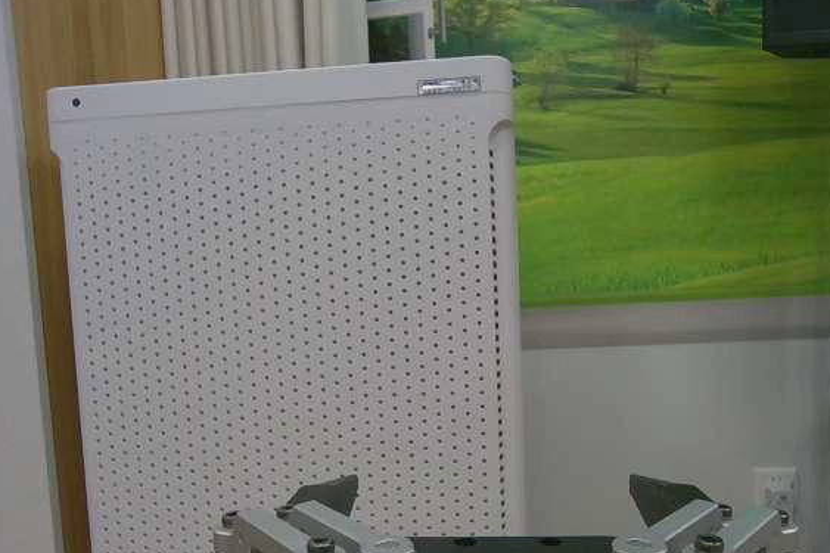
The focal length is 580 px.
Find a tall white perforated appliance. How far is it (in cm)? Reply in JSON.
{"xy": [286, 360], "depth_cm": 69.3}
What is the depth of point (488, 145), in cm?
65.5
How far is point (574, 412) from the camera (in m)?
1.207
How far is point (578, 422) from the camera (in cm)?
120.8
